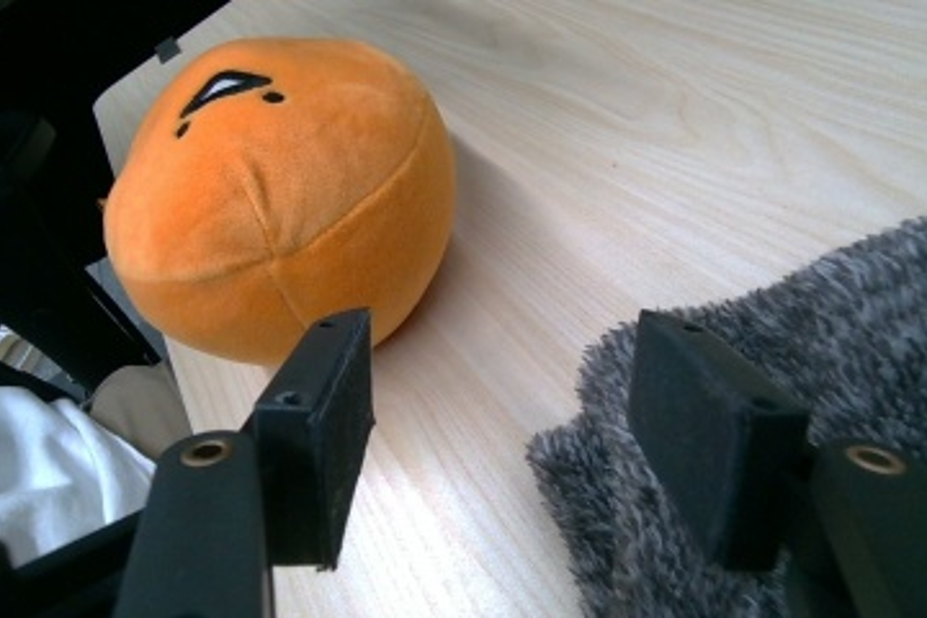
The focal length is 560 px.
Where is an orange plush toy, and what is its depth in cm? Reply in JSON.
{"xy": [279, 212], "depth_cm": 16.2}
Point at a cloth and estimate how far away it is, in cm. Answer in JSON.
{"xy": [21, 475], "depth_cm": 30.7}
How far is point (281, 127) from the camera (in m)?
0.165
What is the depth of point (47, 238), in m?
0.424
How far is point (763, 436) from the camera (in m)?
0.064
